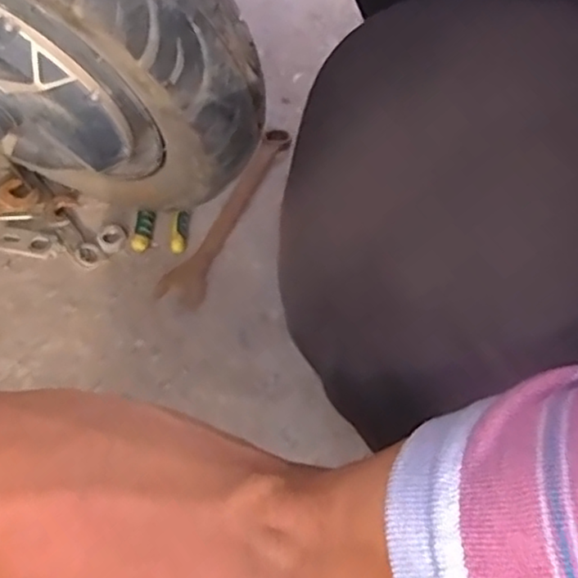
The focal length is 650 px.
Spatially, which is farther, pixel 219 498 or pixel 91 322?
pixel 91 322

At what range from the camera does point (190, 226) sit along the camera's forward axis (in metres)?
0.62

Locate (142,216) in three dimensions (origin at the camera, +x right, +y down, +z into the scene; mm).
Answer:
(-142, -70, 613)

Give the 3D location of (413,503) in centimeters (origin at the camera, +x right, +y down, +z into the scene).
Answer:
(3.0, 5.3, 17.4)

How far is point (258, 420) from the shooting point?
537 mm

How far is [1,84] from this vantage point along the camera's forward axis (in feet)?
1.36

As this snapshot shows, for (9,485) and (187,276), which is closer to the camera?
(9,485)

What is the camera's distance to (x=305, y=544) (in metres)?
0.20

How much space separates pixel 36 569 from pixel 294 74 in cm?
70.2

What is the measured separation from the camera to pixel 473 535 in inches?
6.27

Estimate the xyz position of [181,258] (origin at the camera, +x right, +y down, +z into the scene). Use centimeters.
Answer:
(-10.3, -3.0, 60.9)

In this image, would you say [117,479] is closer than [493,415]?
No

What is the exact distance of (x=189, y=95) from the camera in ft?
1.24

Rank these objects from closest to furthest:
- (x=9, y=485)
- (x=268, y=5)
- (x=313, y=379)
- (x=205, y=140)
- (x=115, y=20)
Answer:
(x=9, y=485) < (x=115, y=20) < (x=205, y=140) < (x=313, y=379) < (x=268, y=5)

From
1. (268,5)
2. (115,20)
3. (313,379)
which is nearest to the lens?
(115,20)

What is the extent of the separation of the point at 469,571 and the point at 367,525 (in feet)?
0.11

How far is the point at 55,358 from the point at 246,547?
372mm

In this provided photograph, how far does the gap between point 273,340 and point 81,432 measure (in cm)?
33.5

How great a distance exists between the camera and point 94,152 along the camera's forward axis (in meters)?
0.48

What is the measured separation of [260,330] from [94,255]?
170mm

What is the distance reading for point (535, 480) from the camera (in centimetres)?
15.7

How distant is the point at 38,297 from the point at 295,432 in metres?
0.25

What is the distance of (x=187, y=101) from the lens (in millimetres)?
380
